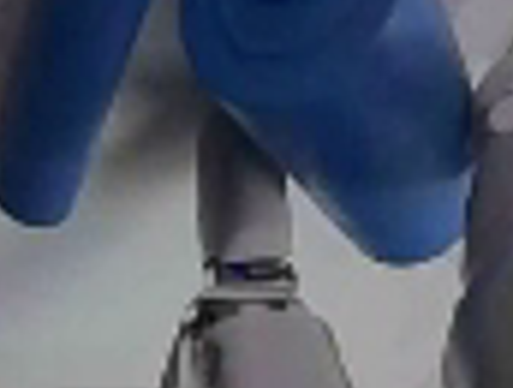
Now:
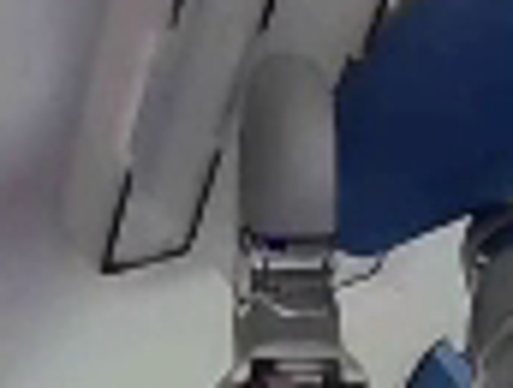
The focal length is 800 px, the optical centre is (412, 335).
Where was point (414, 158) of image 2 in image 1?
moved
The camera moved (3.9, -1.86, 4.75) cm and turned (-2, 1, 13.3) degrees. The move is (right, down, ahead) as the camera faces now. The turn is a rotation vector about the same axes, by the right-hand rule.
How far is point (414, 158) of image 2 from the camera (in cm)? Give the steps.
Same point in image 1: it moved, so can't triangulate
Estimated depth: about 12.2 cm
